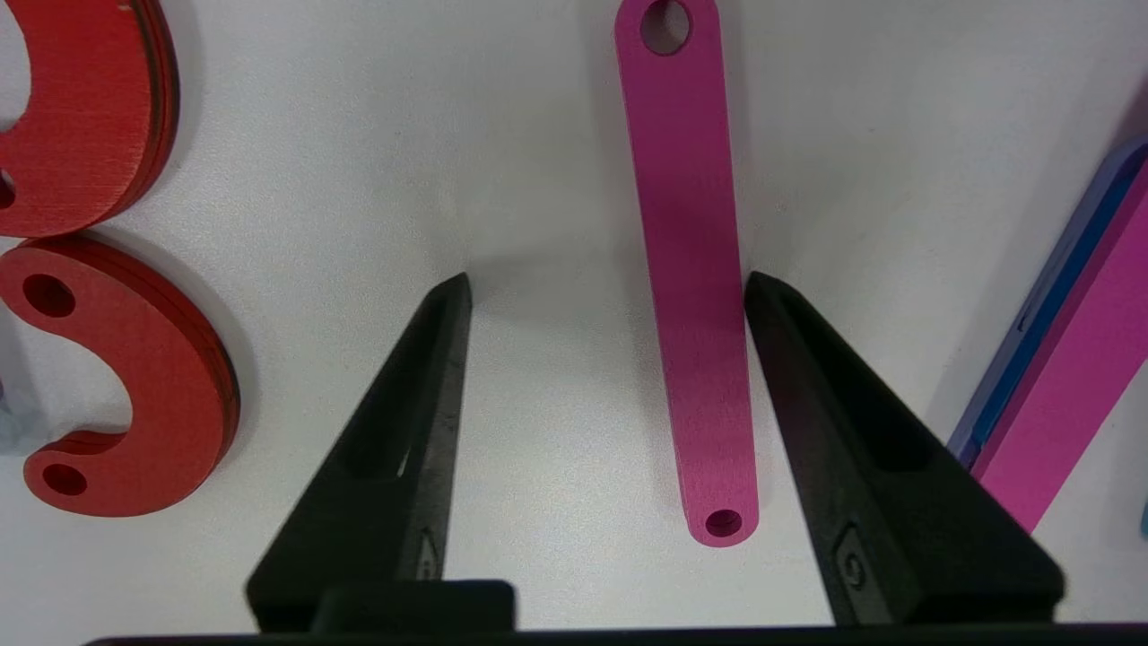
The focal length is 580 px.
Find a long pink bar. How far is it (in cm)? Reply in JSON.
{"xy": [671, 83], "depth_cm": 10.2}
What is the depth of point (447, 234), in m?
0.120
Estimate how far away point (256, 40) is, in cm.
10.4
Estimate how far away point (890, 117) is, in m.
0.110
